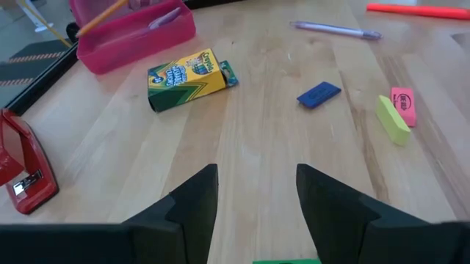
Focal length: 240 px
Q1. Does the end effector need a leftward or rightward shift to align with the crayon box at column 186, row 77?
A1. left

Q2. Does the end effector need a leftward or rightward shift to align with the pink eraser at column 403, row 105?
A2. right

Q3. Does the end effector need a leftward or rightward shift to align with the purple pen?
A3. right

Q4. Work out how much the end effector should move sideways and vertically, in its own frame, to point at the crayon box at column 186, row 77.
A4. left: 74 mm, then up: 20 mm

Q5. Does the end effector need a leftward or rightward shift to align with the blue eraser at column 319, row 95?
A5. right

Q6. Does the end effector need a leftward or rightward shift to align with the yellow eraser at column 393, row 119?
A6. right

